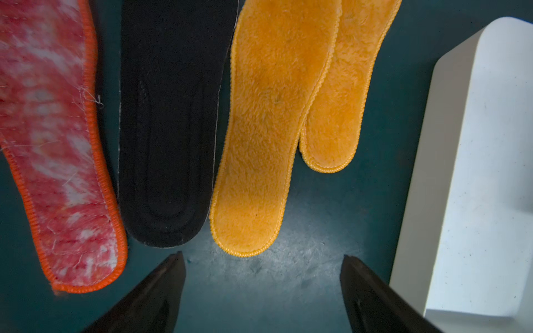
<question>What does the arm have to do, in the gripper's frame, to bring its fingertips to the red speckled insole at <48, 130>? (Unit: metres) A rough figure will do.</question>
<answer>left by 0.15 metres; up by 0.05 metres; forward by 0.06 metres</answer>
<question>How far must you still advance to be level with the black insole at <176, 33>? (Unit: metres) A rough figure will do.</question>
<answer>0.10 metres</answer>
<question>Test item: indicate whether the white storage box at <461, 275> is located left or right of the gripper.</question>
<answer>right</answer>
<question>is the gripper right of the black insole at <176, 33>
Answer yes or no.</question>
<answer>yes</answer>
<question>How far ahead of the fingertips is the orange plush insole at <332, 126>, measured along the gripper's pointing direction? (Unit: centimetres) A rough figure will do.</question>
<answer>9 centimetres</answer>
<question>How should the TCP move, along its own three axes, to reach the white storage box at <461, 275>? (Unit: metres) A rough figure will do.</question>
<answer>right by 0.21 metres; down by 0.10 metres; forward by 0.06 metres</answer>
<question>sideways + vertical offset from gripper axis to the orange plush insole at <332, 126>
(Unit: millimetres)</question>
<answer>right by 58 millimetres; up by 42 millimetres</answer>
